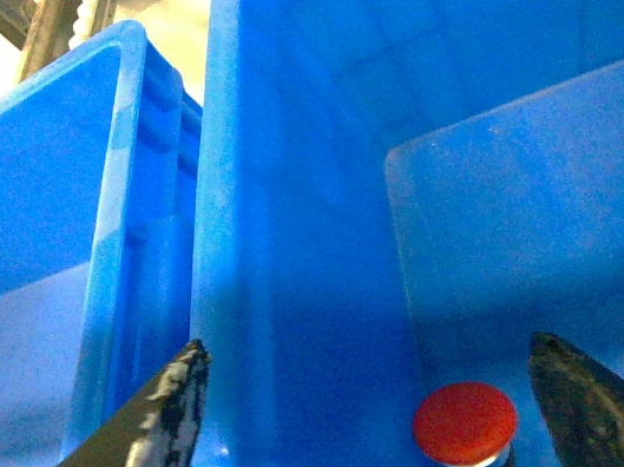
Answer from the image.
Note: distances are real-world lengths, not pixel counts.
est. distance the point at x=51, y=53 to the point at x=579, y=235:
79 centimetres
est. distance the point at x=458, y=103 to the red button seen at x=466, y=426:
22 centimetres
est. distance the point at x=18, y=456 to the point at x=507, y=341:
40 centimetres
